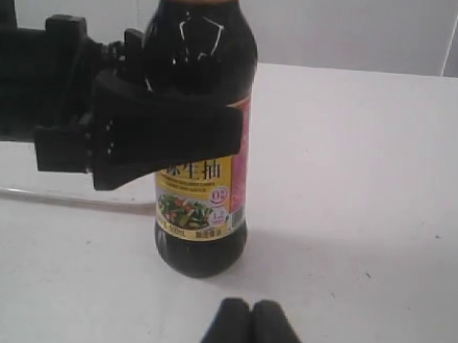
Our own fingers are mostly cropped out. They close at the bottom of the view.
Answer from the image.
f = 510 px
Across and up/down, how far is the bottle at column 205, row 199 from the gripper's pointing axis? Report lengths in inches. 0.9 inches left / 1.3 inches down
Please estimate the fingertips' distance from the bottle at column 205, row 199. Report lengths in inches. Roughly 7.4 inches
